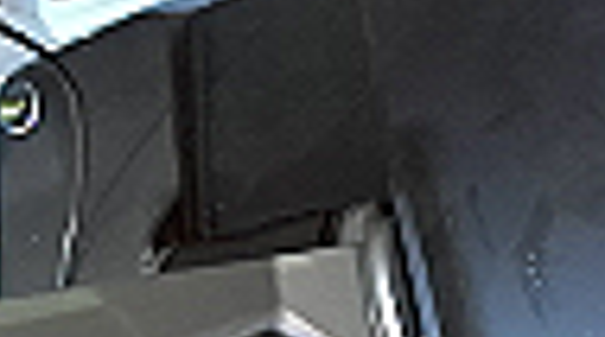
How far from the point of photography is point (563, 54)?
1.283 ft

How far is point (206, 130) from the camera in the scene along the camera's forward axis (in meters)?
0.53

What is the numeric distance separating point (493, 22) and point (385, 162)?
5.23 inches

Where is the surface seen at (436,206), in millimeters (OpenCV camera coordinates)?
(97, 28, 402)

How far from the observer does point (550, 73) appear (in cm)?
39.2

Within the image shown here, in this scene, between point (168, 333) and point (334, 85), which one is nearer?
point (168, 333)

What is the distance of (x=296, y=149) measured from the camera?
0.49 m

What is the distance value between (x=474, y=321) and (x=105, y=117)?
15.03 inches

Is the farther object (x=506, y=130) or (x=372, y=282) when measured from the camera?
(x=506, y=130)

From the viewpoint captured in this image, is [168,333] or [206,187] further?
[206,187]

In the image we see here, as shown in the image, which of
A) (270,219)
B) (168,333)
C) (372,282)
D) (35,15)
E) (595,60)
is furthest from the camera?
(35,15)

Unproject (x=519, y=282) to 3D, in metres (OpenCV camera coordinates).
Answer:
(0.147, 0.078, 0.370)

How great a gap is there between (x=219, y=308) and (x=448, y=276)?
0.744ft

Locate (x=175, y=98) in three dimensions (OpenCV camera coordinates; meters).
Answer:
(-0.117, -0.064, 0.518)

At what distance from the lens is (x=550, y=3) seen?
0.40 meters

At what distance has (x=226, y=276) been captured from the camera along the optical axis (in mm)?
216

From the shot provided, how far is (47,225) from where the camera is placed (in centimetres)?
54.2

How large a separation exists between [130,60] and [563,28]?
0.38 m

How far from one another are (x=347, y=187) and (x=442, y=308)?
128 millimetres

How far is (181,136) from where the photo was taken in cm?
51.1

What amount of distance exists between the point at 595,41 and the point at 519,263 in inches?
6.45

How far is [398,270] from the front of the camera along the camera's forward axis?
13.74 inches

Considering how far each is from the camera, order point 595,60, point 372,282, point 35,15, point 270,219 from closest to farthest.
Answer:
point 372,282 < point 595,60 < point 270,219 < point 35,15
